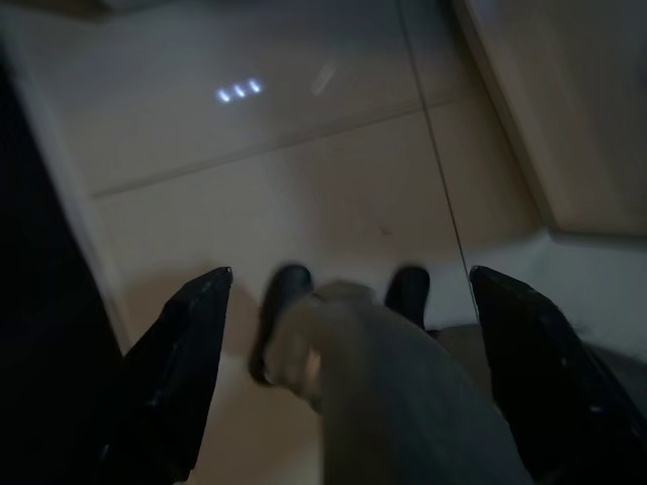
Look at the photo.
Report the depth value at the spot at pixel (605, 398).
0.067 metres

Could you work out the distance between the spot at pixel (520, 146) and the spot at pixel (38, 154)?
0.727 metres

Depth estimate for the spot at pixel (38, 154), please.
0.577 metres

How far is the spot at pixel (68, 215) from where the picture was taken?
0.592 metres

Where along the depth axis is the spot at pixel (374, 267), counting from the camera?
0.681 metres

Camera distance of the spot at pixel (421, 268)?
0.695 metres

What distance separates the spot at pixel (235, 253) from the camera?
0.641 metres

